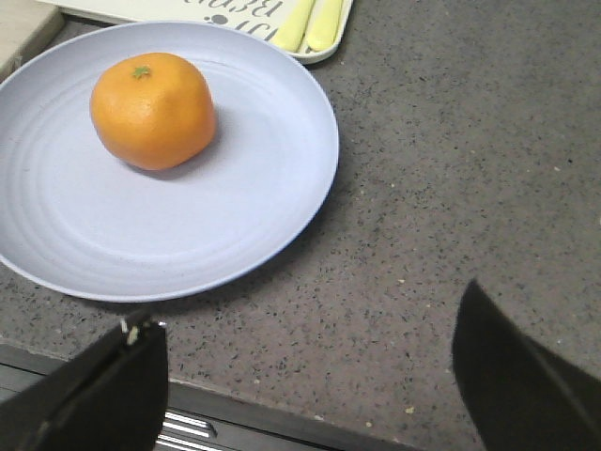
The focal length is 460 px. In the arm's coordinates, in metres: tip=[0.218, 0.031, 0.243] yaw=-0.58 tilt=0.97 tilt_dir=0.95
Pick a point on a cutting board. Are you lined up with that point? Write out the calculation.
Cutting board: pixel (30, 23)
Spot straight below the gripper: (297, 440)
Gap right in the picture ≈ -0.204 m
Gap up in the picture ≈ 0.291 m
Picture right, in the arm's axes = (cos(yaw), sin(yaw)) = (cos(-0.58), sin(-0.58)) = (0.836, -0.548)
Picture up, in the arm's axes = (-sin(yaw), cos(yaw)) = (0.548, 0.836)
Move = gap right × picture right + gap up × picture up = -0.204 × (0.836, -0.548) + 0.291 × (0.548, 0.836) = (-0.011, 0.355) m
New position = tip + move = (0.218, 0.031) + (-0.011, 0.355) = (0.207, 0.386) m
Length of the move = √((-0.011)² + 0.355²) = 0.355 m
Lined up (within 0.02 m)? 0.355 ≥ 0.02, so no
